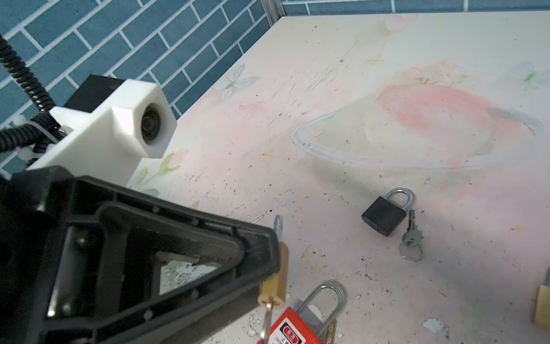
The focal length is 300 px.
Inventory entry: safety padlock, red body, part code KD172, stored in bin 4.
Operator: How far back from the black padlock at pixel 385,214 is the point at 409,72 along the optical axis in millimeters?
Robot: 135
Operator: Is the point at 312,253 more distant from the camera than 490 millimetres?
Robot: no
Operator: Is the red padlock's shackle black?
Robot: No, its shackle is silver.
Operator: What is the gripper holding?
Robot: A small brass-colored padlock
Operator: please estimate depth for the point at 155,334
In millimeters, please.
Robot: 93
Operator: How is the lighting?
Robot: Bright and fairly even
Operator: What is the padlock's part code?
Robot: KD172
